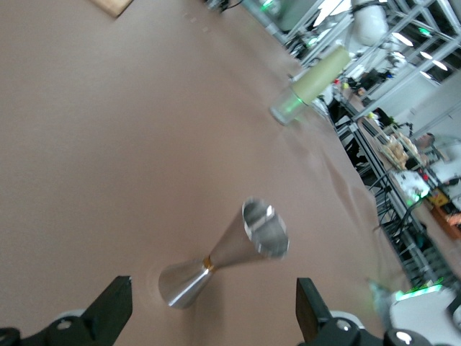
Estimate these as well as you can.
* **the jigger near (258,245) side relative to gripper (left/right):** Right
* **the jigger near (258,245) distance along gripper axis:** 3.0cm
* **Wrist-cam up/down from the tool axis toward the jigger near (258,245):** Up
